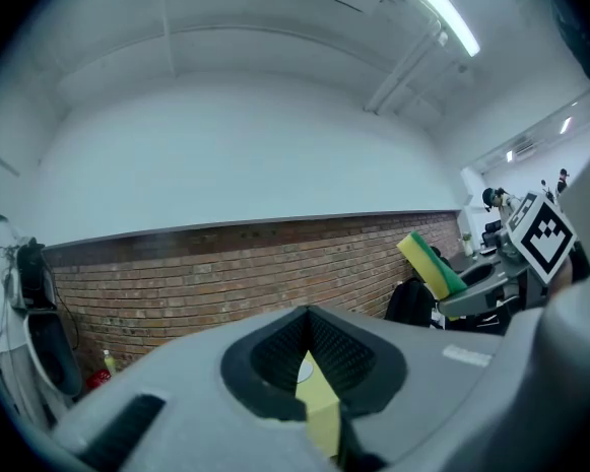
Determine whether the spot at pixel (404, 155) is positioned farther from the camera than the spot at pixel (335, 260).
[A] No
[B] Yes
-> [B]
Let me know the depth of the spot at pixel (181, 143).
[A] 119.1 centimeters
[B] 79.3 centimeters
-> [B]
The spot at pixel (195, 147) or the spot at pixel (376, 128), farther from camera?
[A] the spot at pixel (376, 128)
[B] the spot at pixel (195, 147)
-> [A]
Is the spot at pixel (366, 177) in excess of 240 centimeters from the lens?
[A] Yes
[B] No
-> [B]
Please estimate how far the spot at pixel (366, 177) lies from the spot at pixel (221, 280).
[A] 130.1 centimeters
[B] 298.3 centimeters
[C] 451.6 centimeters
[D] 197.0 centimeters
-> [A]
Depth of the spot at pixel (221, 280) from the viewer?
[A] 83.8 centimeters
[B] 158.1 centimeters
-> [A]
